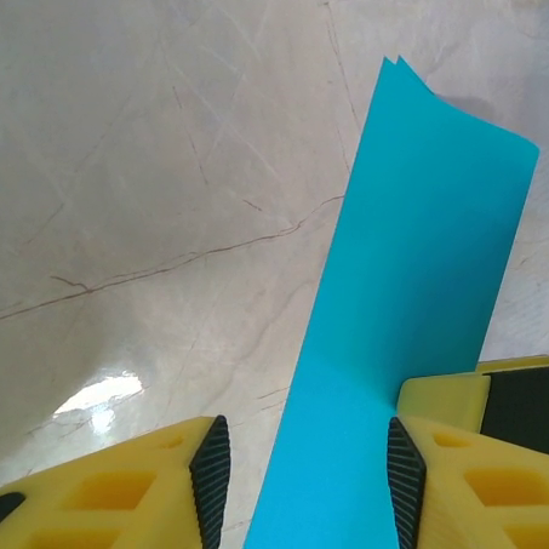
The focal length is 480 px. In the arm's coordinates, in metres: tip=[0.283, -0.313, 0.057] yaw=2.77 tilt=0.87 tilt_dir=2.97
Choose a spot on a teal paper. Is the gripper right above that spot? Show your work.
Teal paper: pixel (438, 187)
Where the gripper would land: (187, 374)
Error right in the image ≈ 0.111 m
Error up in the image ≈ 0.034 m
Image right, in the arm's axes = (cos(yaw), sin(yaw)) = (cos(2.77), sin(2.77)) = (-0.932, 0.363)
Image up, in the arm's axes = (-sin(yaw), cos(yaw)) = (-0.363, -0.932)
Move = error right · image right + error up · image up = 0.111 · (-0.932, 0.363) + 0.034 · (-0.363, -0.932) = (-0.116, 0.009) m
New position = tip + move = (0.283, -0.313) + (-0.116, 0.009) = (0.167, -0.304) m
Distance to move = √((-0.116)² + 0.009²) = 0.116 m
Lined up (within 0.02 m)? 0.116 ≥ 0.02, so no
